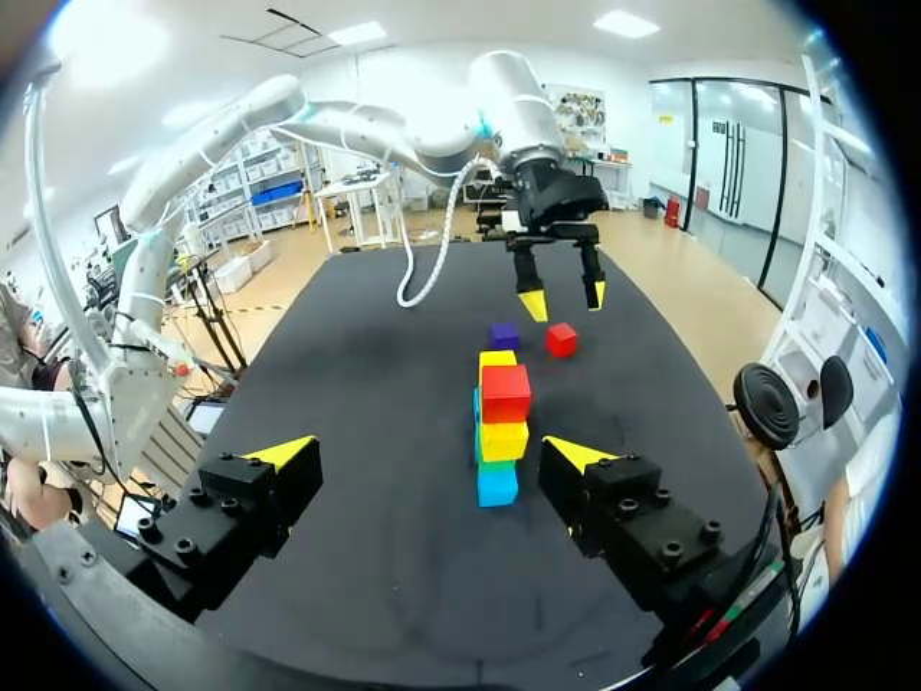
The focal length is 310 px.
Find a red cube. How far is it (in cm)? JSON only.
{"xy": [507, 387], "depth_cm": 19.2}
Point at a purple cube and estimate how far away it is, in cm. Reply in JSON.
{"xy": [504, 334], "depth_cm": 37.9}
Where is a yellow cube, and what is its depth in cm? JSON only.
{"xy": [504, 439], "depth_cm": 19.6}
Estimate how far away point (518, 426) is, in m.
0.198
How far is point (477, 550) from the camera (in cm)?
20.1
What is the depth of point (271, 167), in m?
3.616
